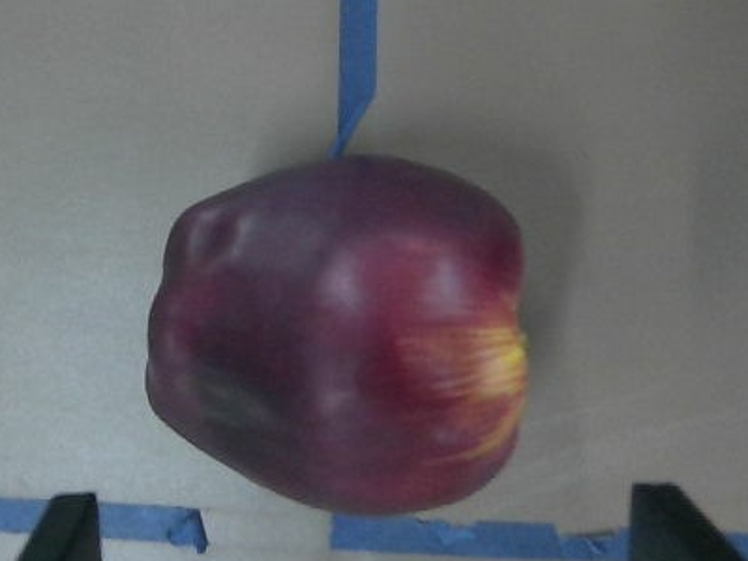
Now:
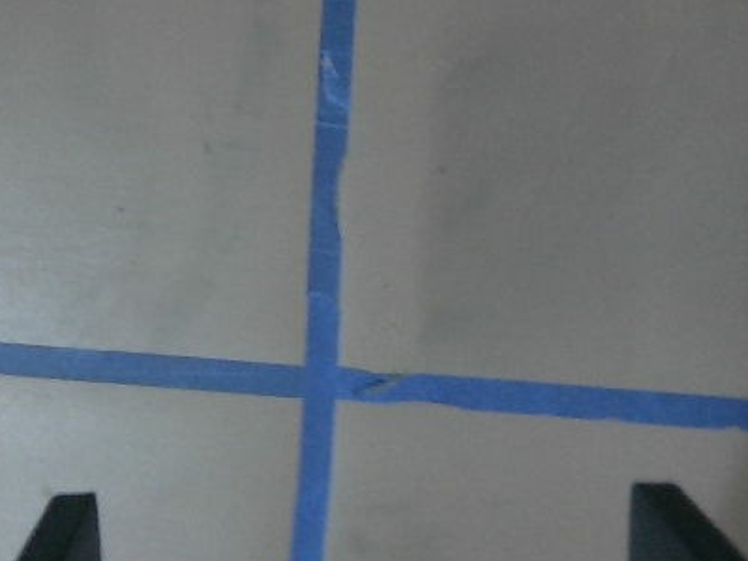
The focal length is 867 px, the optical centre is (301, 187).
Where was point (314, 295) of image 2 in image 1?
out of view
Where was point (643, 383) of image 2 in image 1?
out of view
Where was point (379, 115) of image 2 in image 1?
out of view
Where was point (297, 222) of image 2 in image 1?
out of view
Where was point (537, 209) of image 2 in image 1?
out of view
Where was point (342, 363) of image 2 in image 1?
out of view
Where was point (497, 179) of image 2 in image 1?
out of view
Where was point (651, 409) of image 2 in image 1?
out of view
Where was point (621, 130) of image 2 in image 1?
out of view
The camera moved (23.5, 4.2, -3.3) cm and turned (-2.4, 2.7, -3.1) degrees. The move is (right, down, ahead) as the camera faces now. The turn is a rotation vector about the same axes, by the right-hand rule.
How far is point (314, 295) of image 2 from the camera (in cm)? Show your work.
Same point in image 1: out of view, so can't triangulate
Depth by eye ≈ 26.0 cm
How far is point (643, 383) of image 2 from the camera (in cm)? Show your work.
Same point in image 1: out of view, so can't triangulate
Depth by eye ≈ 25.7 cm
